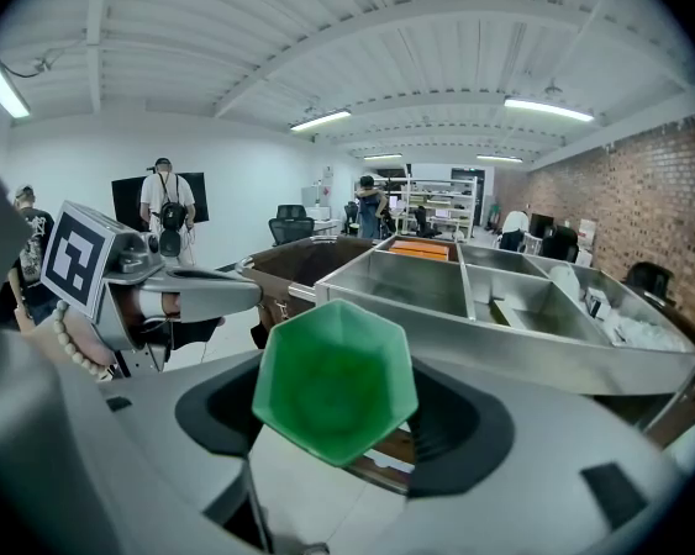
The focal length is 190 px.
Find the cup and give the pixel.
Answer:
(333, 380)

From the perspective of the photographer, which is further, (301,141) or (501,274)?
(301,141)

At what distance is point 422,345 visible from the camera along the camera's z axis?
0.735 feet

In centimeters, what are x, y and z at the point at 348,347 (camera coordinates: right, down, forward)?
(0.1, 4.5, 11.5)

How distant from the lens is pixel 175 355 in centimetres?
118.4

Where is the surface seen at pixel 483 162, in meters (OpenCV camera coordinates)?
(3.374, -2.734, 3.483)

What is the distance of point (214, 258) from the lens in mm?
2734

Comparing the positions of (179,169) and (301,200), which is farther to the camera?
(301,200)

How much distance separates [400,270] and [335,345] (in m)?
0.34

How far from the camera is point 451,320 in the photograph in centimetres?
19.8

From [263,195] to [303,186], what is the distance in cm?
106.8

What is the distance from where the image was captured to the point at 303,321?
10.7cm

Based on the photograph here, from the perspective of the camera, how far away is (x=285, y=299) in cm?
33.6

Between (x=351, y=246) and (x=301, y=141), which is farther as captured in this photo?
(x=301, y=141)

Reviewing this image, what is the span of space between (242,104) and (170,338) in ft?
12.08

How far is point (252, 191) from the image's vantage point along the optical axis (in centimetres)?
299.2

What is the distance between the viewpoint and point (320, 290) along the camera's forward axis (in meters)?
0.28

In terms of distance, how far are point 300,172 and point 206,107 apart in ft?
7.59
